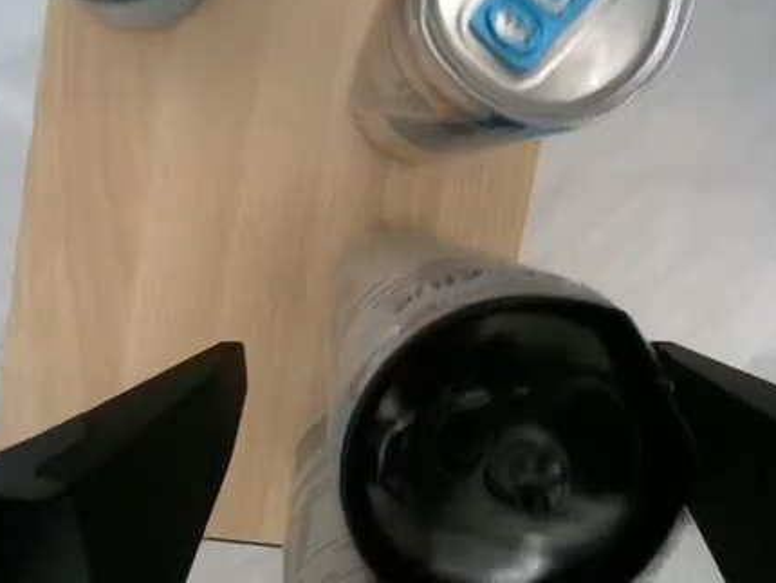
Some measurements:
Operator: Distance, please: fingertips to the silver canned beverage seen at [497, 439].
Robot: The Euclidean distance from the gripper fingertips to the silver canned beverage seen at [497, 439] is 2.4 cm.
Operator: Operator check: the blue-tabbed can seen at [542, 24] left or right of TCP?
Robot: In the photo, the blue-tabbed can seen at [542, 24] is found to the right of the gripper.
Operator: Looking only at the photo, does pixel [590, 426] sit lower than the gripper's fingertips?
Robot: Yes.
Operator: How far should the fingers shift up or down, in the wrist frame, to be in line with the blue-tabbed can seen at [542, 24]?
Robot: For the arm to point straight at the blue-tabbed can seen at [542, 24], its up/down shift in the gripper's own frame is 6.0 cm up.
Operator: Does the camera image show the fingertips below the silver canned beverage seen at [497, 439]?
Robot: No.
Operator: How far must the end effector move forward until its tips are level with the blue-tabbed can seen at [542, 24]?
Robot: Ignoring sideways offset, the blue-tabbed can seen at [542, 24] is ahead of the fingertips along the gripper's axis by 1.4 cm.
